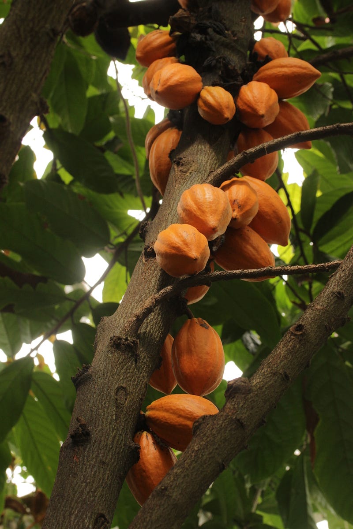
**Could you tell me how long the orange cocoa pod seen at (198, 357) is in the real world? Give it in metres. Number only.**
0.14

**Does the large green leaf seen at (38, 444) measure wider than 0.2 m across? (yes/no)**
No.

**Verify: width of the orange cocoa pod seen at (198, 357) > 0.05 m? (yes/no)**
Yes.

**Judging by the image, how wide do you think the green leaf seen at (275, 438) is? Give it in metres. Number only.**
0.10

**How far off is the green leaf seen at (275, 438) from whoever took this picture? Give it in metres. Number only.**
1.91

**Which one's nearer, the large green leaf seen at (38, 444) or the orange cocoa pod seen at (198, 357)?**
orange cocoa pod

